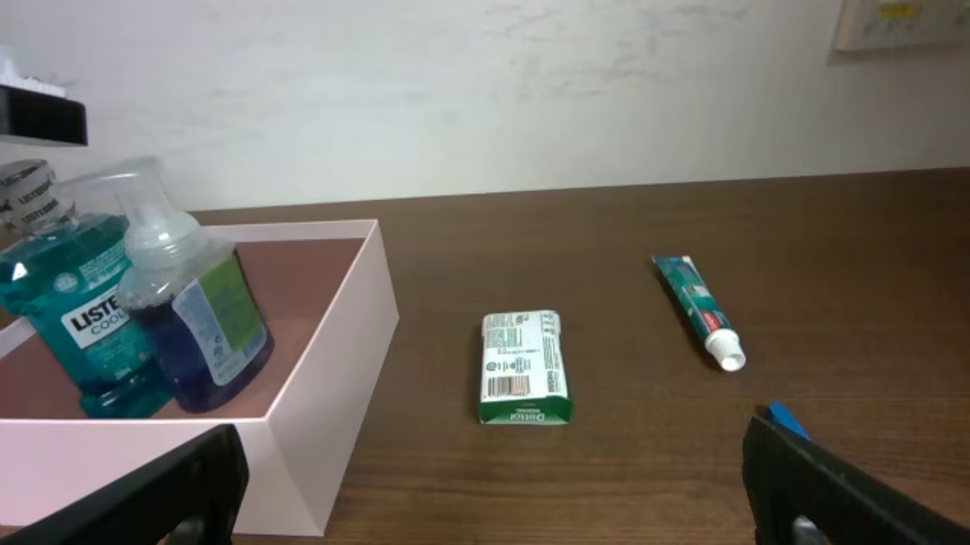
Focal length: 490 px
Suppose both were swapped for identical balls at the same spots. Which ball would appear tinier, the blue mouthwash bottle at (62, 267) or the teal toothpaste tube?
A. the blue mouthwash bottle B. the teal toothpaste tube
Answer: B.
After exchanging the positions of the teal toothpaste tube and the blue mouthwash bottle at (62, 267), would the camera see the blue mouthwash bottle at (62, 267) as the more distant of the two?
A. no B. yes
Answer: B.
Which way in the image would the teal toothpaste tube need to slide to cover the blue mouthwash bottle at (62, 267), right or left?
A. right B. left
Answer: B.
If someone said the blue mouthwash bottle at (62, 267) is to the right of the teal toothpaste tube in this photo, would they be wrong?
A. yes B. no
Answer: A.
